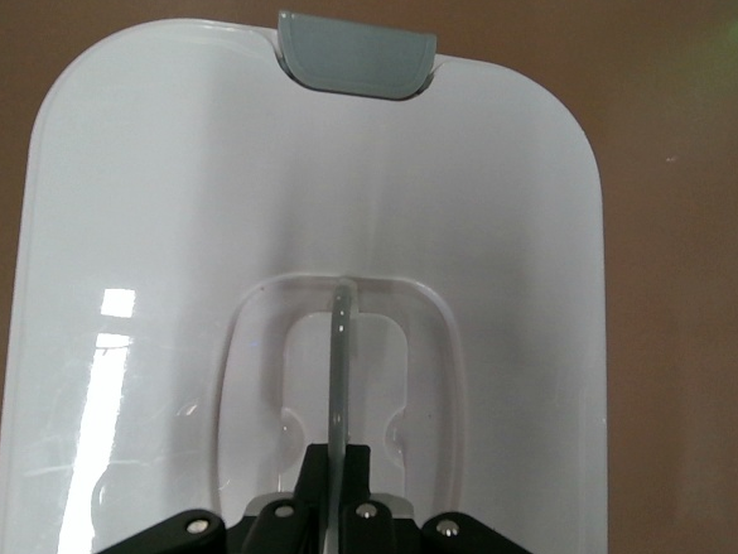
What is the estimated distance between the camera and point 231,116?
187mm

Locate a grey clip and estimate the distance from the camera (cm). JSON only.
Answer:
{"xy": [356, 57], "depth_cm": 19.3}

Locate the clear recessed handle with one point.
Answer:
[338, 361]

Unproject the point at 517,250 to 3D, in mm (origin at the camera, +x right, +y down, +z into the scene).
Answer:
(60, -11, 198)

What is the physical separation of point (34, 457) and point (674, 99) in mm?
545

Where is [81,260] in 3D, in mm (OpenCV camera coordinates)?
(-100, -6, 168)

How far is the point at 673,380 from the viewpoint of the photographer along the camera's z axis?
42.9 cm

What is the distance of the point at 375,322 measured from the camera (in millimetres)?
204

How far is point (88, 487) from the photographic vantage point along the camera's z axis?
161 mm

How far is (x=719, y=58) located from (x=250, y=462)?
55.8 cm

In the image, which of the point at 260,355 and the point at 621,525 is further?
the point at 621,525

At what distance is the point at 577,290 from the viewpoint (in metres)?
0.20

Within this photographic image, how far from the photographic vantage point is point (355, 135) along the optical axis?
0.640ft

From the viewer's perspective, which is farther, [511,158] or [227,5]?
[227,5]

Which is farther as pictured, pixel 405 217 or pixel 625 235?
pixel 625 235

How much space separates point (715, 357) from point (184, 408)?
46.9 centimetres

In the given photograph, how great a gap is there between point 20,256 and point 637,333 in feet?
1.45

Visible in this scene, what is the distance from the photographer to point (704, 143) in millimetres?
462

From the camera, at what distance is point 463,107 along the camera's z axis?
19.6cm
